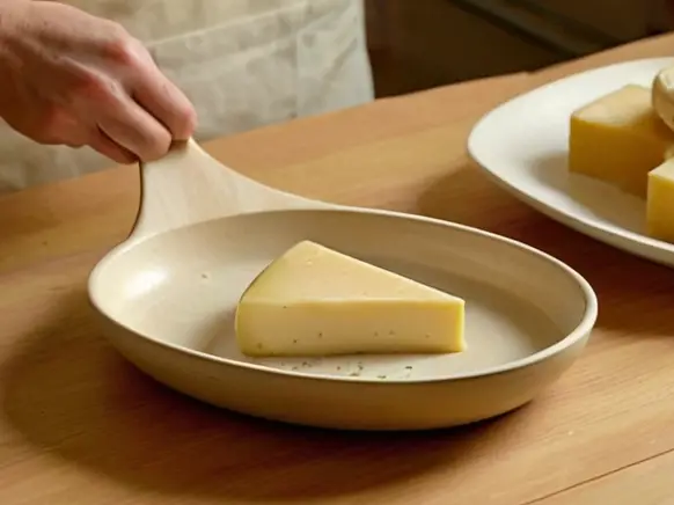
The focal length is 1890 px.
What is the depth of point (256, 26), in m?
1.165
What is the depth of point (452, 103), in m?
1.092
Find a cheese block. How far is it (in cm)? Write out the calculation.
Location: (342, 308)
Edges: (240, 301), (462, 320)
Apparent size = √((462 - 240)² + (320 - 301)²) = 223 px
Physical size ≈ 9.6 cm
Distance = focal length · physical size / apparent size = 1890 · 9.6 / 223 = 81.4 cm
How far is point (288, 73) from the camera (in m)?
1.189
